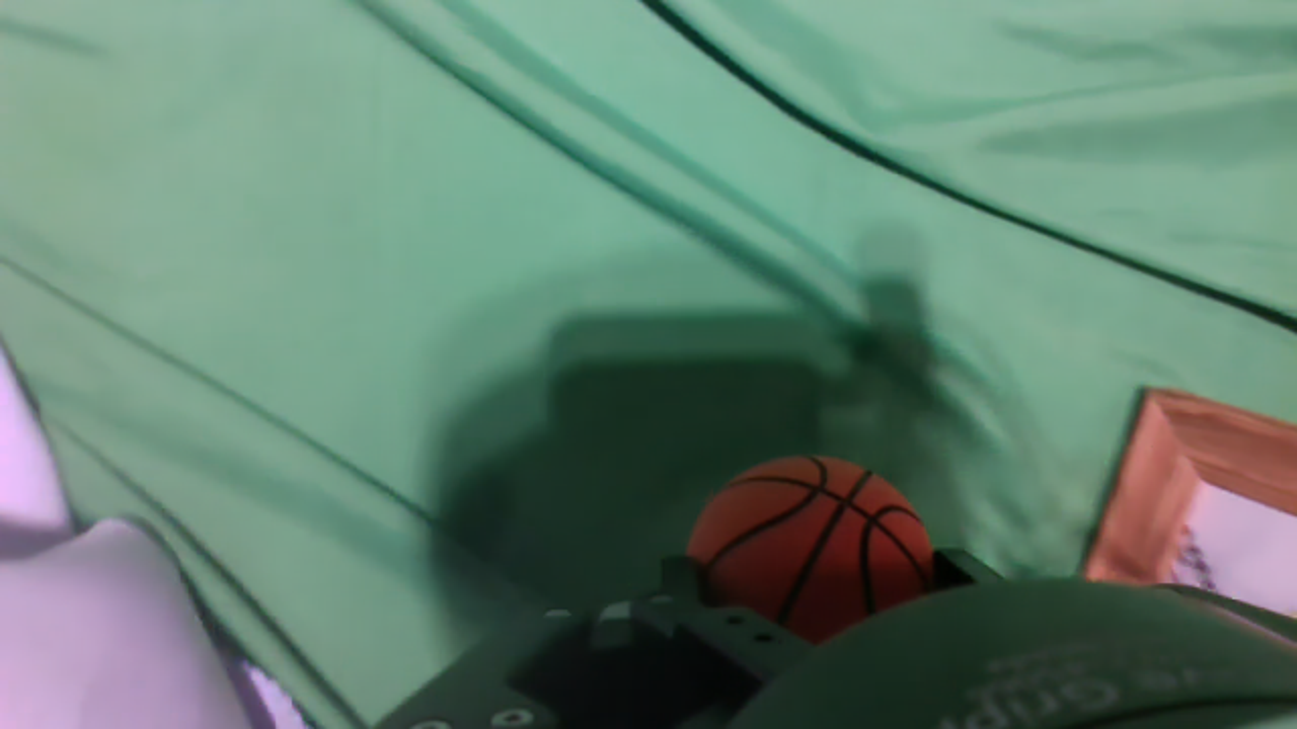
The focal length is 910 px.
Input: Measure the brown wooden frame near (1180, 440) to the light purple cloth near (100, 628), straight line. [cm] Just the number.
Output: 38.9
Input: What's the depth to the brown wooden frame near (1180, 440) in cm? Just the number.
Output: 35.8
